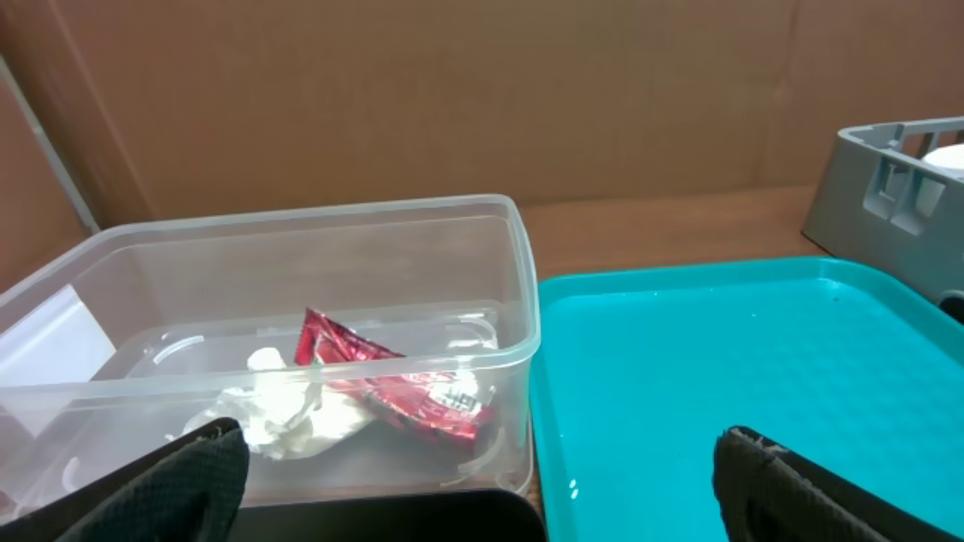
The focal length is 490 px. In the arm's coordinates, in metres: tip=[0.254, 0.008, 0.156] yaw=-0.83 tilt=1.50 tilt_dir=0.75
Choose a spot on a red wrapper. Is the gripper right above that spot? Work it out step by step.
Red wrapper: pixel (427, 401)
Going straight down, the gripper lands: below the image
Gap right in the image ≈ -0.035 m
Gap up in the image ≈ 0.112 m
Image right, in the arm's axes = (cos(yaw), sin(yaw)) = (cos(-0.83), sin(-0.83)) = (0.675, -0.738)
Image up, in the arm's axes = (-sin(yaw), cos(yaw)) = (0.738, 0.675)
Move = gap right · image right + gap up · image up = -0.035 · (0.675, -0.738) + 0.112 · (0.738, 0.675) = (0.059, 0.101) m
Target = tip + move = (0.254, 0.008) + (0.059, 0.101) = (0.313, 0.109) m
Length of the move = √(0.059² + 0.101²) = 0.117 m
Lined up (within 0.02 m)? 0.117 ≥ 0.02, so no
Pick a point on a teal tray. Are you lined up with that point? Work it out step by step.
Teal tray: pixel (794, 347)
Going straight down, the gripper lands: below the image
Gap right in the image ≈ 0.213 m
Gap up in the image ≈ 0.213 m
Image right, in the arm's axes = (cos(yaw), sin(yaw)) = (cos(-0.83), sin(-0.83)) = (0.675, -0.738)
Image up, in the arm's axes = (-sin(yaw), cos(yaw)) = (0.738, 0.675)
Move = gap right · image right + gap up · image up = 0.213 · (0.675, -0.738) + 0.213 · (0.738, 0.675) = (0.301, -0.013) m
Target = tip + move = (0.254, 0.008) + (0.301, -0.013) = (0.555, -0.005) m
Length of the move = √(0.301² + (-0.013)²) = 0.301 m
Lined up (within 0.02 m)? 0.301 ≥ 0.02, so no
